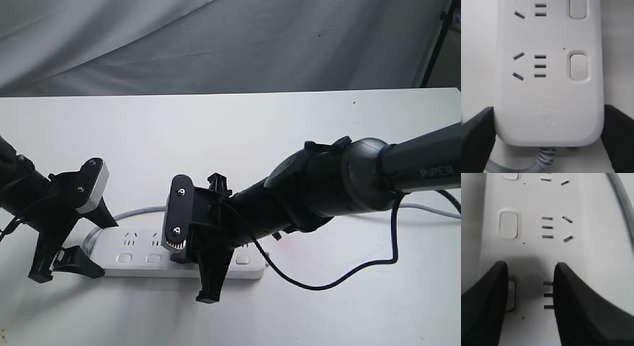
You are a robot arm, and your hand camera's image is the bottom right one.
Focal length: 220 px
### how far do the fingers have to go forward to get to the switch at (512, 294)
about 0.6cm

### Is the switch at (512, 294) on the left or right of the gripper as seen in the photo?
left

